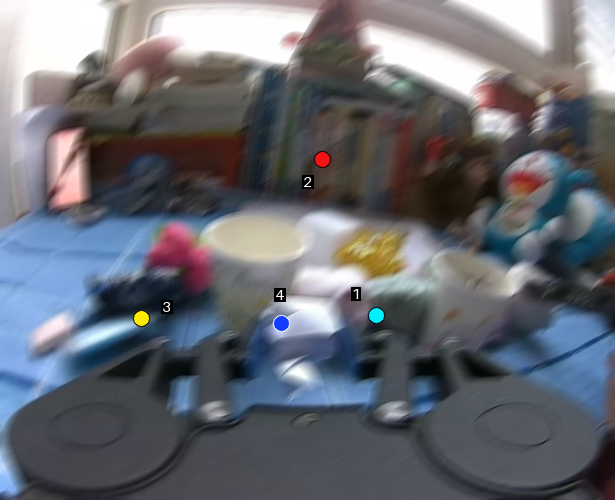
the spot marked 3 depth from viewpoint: 21.1 centimeters.
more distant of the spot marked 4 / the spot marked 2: The spot marked 2.
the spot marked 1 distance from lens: 27.1 centimeters.
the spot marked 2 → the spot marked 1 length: 45.4 centimeters.
